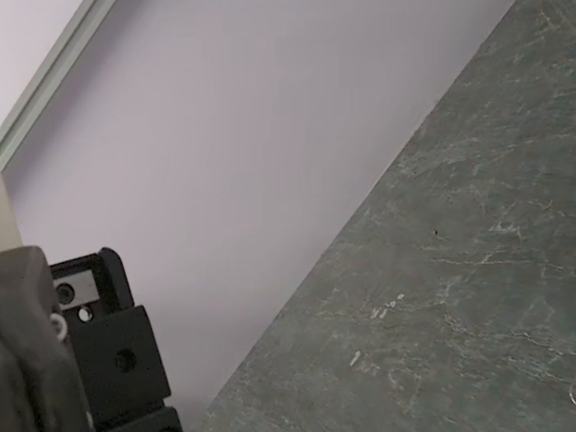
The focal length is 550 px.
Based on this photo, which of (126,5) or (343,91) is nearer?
(126,5)

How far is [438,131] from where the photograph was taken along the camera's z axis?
70.5 cm

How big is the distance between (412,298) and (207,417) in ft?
0.94

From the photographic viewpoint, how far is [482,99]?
0.69 metres

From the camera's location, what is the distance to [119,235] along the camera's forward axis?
0.66 meters

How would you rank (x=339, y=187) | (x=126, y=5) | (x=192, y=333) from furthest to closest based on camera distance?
(x=339, y=187), (x=192, y=333), (x=126, y=5)

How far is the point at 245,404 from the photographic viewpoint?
639 mm

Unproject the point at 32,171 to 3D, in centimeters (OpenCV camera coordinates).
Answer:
(-30.3, -5.2, 61.6)

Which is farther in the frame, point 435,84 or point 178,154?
point 435,84

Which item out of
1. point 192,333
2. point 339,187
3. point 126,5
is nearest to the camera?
point 126,5

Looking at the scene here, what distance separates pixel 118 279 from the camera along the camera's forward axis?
0.516 ft

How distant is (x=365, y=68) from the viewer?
2.500 ft

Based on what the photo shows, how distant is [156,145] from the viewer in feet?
2.20

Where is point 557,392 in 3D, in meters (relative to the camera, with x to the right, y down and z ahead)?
(0.163, 0.110, 0.414)

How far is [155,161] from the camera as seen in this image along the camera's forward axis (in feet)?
2.20

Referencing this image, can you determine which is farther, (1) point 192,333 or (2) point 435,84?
(2) point 435,84

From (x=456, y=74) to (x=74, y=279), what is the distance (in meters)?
0.72

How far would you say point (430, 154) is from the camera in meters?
0.69

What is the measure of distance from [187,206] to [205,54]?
0.17 m

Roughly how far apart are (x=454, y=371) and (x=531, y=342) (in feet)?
0.18

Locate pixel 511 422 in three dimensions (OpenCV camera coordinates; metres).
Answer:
(0.141, 0.132, 0.421)

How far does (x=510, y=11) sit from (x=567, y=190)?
0.31m

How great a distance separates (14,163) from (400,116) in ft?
1.59
